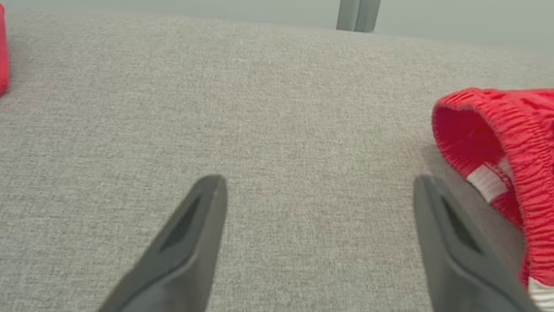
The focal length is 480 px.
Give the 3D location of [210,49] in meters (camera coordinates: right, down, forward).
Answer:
(-0.052, -0.085, 0.380)

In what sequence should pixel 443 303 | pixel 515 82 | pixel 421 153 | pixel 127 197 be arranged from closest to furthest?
1. pixel 443 303
2. pixel 127 197
3. pixel 421 153
4. pixel 515 82

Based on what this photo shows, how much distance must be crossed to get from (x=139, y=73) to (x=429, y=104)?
206mm

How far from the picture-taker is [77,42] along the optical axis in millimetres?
374

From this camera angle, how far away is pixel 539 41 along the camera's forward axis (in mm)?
816

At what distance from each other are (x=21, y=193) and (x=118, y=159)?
0.161ft

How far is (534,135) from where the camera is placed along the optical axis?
0.651 feet

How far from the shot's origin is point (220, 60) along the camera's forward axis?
0.364m

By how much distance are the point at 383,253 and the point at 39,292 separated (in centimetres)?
15.0

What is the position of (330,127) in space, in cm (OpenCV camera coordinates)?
(3.5, -1.9, 29.9)

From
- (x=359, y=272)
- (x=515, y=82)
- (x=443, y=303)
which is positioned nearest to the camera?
(x=443, y=303)

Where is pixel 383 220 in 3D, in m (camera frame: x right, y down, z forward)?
(0.054, 0.033, 0.237)

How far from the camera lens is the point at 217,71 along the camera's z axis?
13.73 inches

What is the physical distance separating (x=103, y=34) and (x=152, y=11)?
399 millimetres

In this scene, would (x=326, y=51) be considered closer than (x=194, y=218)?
No

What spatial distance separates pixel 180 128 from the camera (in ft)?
0.935

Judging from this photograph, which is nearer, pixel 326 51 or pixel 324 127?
pixel 324 127

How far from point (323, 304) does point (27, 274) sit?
12.5cm

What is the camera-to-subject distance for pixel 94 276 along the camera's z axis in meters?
0.202

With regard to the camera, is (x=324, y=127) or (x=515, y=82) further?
(x=515, y=82)

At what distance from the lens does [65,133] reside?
10.80 inches

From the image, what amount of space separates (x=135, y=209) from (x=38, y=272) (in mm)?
50

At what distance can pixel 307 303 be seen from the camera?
199 mm
